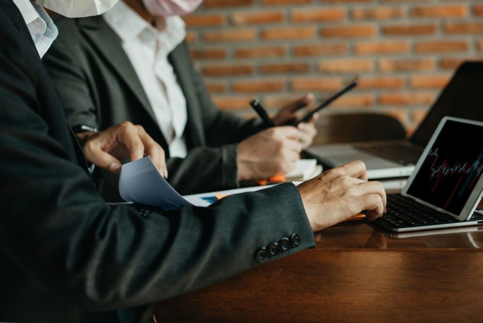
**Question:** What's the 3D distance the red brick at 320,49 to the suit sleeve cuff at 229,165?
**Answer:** 120 cm

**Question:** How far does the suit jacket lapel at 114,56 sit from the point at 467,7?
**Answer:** 137 cm

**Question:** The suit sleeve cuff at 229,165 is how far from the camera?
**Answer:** 152 cm

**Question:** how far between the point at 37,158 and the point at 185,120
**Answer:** 101 cm

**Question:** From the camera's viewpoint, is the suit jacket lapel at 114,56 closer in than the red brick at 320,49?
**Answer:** yes

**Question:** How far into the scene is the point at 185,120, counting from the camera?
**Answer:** 208 cm

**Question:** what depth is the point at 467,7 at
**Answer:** 249 cm

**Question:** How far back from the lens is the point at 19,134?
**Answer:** 109 cm

